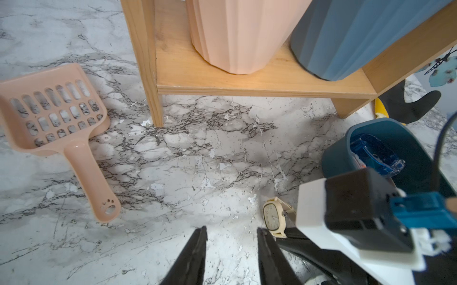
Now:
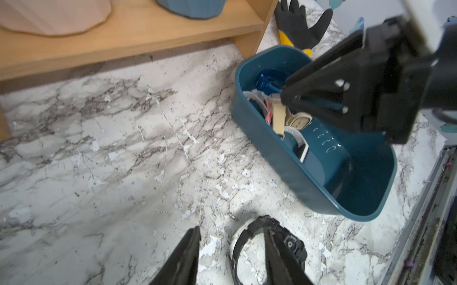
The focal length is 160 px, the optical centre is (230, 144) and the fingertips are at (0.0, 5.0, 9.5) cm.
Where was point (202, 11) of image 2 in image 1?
[333, 77]
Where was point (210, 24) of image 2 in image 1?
[330, 85]
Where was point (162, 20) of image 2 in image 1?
[297, 74]
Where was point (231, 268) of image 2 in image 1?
out of view
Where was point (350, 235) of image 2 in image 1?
out of view
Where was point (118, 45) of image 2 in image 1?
[267, 88]
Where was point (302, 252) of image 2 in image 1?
out of view
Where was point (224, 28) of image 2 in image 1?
[342, 91]
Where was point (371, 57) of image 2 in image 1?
out of view
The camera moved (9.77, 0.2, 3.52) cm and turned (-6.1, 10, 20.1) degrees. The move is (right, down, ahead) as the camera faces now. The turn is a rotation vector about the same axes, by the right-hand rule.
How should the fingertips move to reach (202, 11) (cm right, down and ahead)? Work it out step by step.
Match in image 1: (333, 77)
Lens distortion: small
With the camera's turn undone = (333, 77) rotated by (6.1, -10, -20.1) degrees = (272, 36)
Disparity in x = 272 - 202 = 70 px
Pixels from centre = 272 - 230 = 42 px
Depth = (focal length · move right - pixels from centre · move ahead) / disparity = (160 · 9.77 - 42 · 3.52) / 70 = (1563.2 - 147.84) / 70 = 1415.36 / 70 = 20.2 cm
Right of the camera ≈ -3.5 cm
Down from the camera ≈ -15.8 cm
From the fingertips = (right, down, depth) - fingertips = (-3.5, -15.8, 20.2) - (0.0, 5.0, 9.5) = (-3.5, -20.8, 10.7) cm
If I closed now, would that point be between the fingertips? no
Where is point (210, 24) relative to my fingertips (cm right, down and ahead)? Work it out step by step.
Match in image 1: (330, 85)
Lens distortion: small
With the camera's turn undone = (330, 85) rotated by (6.1, -10, -20.1) degrees = (272, 45)
Disparity in x = 272 - 210 = 62 px
Pixels from centre = 272 - 230 = 42 px
Depth = (focal length · move right - pixels from centre · move ahead) / disparity = (160 · 9.77 - 42 · 3.52) / 62 = (1563.2 - 147.84) / 62 = 1415.36 / 62 = 22.8 cm
Right of the camera ≈ -2.8 cm
Down from the camera ≈ -16.2 cm
From the fingertips = (right, down, depth) - fingertips = (-2.8, -16.2, 22.8) - (0.0, 5.0, 9.5) = (-2.8, -21.2, 13.3) cm
If I closed now, would that point be between the fingertips? no
